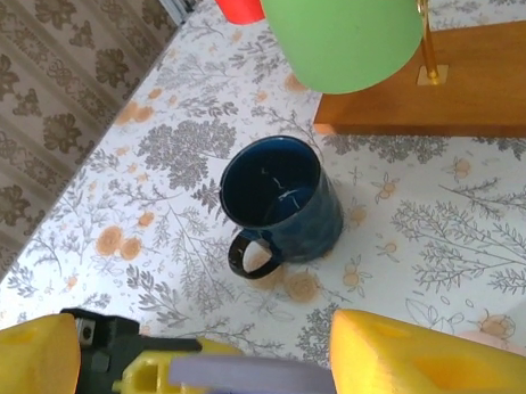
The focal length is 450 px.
Prompt: if the gripper stays where it is, does the blue mug at (278, 194) have to go left to line up with it? Answer yes or no.
Response: yes

Prompt: Which way should the gripper move sideways to get away from the lilac charging case at (278, 386), left or right?
Response: left

Prompt: If the blue mug at (278, 194) stays put, does the lilac charging case at (278, 386) need a nudge closer to the camera or farther from the camera to meet it?
Response: farther

Prompt: In this photo, would you say the lilac charging case at (278, 386) is down or up from the blue mug at (278, 194)?
Response: down

